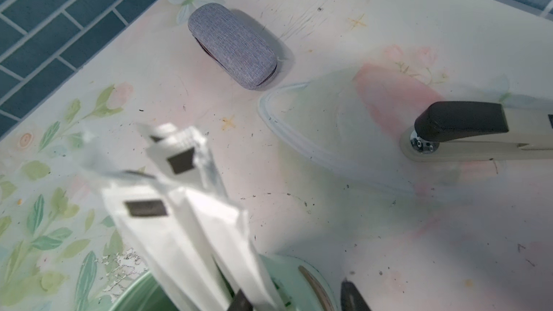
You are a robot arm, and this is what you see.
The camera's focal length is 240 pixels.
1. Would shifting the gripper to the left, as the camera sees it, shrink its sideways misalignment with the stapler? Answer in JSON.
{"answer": "no"}
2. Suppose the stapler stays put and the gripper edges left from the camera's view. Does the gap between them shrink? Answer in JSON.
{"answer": "no"}
